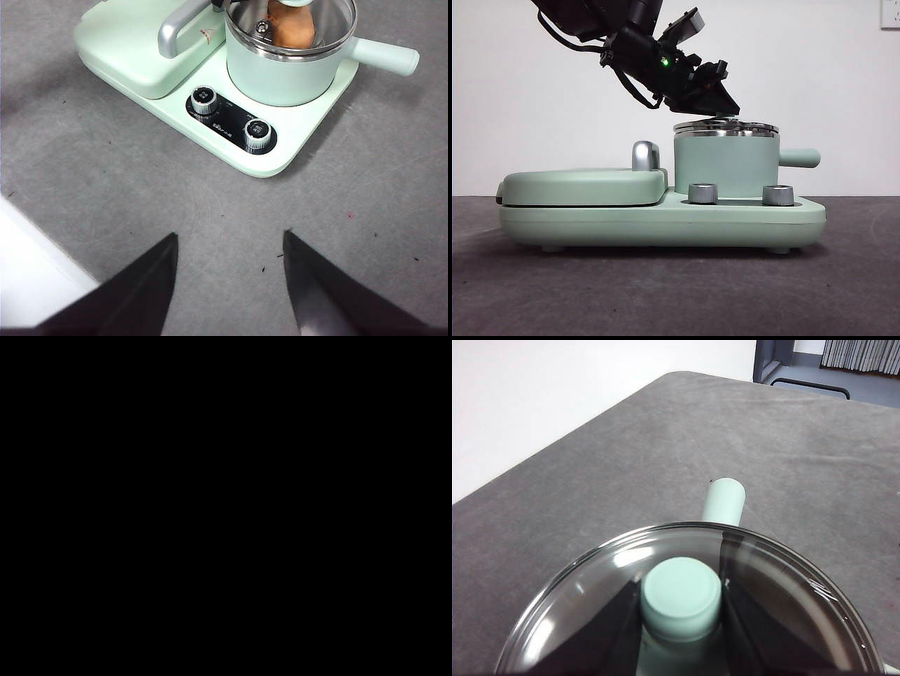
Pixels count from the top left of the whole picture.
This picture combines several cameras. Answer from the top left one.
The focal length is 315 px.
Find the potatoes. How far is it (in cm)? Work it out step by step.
Pixel: (290, 27)
Opposite edges: (271, 24), (313, 24)
Size in pixels = 313 - 271 = 42 px
Real size ≈ 4.9 cm
Distance = focal length × real size / size in pixels = 315 × 4.9 / 42 = 36.8 cm
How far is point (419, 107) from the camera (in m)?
0.488
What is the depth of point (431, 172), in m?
0.438
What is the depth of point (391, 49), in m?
0.377
